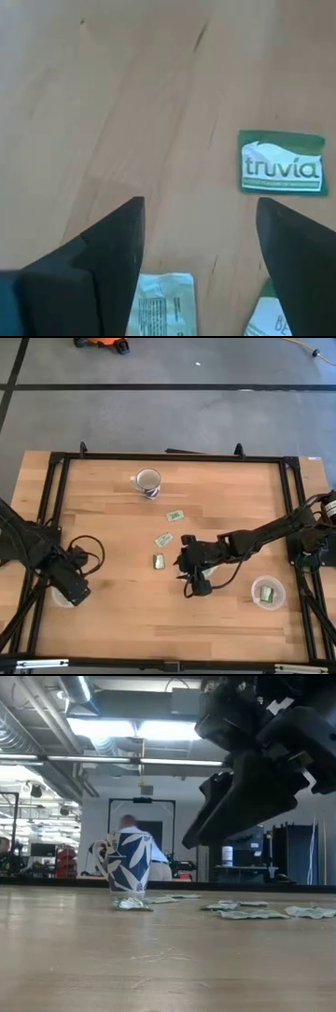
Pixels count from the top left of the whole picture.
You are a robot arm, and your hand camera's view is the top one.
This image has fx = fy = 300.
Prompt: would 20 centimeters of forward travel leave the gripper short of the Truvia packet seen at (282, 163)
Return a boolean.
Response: false

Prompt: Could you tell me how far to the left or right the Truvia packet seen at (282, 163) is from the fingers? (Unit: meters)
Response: right by 0.056 meters

